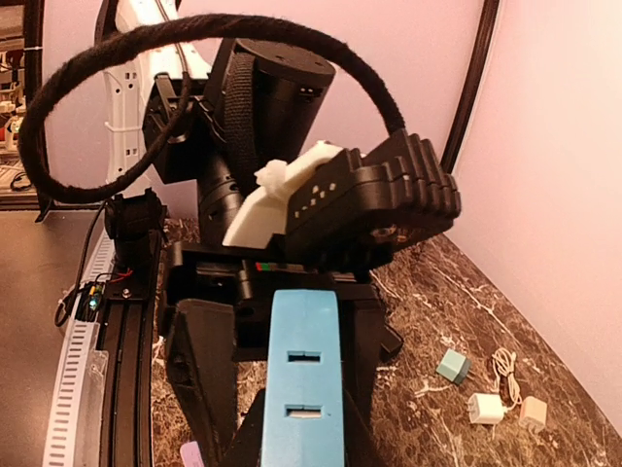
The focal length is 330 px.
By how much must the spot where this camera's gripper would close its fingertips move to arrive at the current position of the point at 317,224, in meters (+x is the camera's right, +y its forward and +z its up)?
(0.004, 0.009, 0.055)

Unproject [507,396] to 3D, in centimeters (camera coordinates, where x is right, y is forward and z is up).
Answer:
(32.3, 41.3, -25.4)

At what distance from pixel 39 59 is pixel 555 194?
108.9 cm

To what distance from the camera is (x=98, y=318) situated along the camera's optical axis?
41.3 cm

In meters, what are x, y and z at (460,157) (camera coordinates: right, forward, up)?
(0.440, 0.840, 0.216)

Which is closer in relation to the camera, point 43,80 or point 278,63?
point 278,63

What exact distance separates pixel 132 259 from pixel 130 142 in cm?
19.6

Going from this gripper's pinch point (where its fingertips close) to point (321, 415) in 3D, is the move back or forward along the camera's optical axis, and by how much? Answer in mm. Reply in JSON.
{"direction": "back", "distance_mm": 32}

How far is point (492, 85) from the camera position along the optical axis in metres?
0.70

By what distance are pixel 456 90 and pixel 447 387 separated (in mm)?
730

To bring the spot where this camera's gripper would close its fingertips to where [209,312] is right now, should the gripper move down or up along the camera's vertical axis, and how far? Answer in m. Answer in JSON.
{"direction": "up", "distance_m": 0.024}

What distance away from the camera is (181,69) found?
0.731 ft

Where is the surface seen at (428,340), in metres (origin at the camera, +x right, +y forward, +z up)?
(0.208, 0.506, -0.174)

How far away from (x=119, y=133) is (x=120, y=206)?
0.11m

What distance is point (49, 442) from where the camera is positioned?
0.798 feet

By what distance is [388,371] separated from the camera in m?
0.44

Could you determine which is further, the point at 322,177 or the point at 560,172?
the point at 560,172

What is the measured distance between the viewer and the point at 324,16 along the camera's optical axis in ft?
1.94

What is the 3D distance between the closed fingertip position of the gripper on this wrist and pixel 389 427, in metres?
0.34

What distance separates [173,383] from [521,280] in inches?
29.87

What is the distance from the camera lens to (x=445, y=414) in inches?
15.05

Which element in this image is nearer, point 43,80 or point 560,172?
point 43,80

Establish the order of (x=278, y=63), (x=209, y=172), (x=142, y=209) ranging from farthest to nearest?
(x=142, y=209) > (x=209, y=172) > (x=278, y=63)

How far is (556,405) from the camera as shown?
39.5 cm

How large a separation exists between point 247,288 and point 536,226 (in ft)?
2.37

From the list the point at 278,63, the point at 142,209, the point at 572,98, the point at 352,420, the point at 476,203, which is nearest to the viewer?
the point at 352,420

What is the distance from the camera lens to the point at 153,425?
1.013 feet
